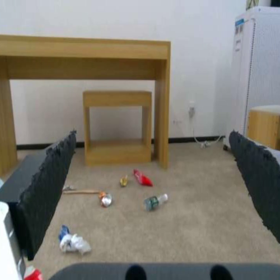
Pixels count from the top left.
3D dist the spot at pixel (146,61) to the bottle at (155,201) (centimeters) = 105.5
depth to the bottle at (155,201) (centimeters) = 106.5
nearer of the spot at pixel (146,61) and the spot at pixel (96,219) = spot at pixel (96,219)
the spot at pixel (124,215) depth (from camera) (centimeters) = 103.1
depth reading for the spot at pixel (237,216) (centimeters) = 104.0
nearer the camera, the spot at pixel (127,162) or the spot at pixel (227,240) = spot at pixel (227,240)
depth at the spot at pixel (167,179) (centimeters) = 141.5
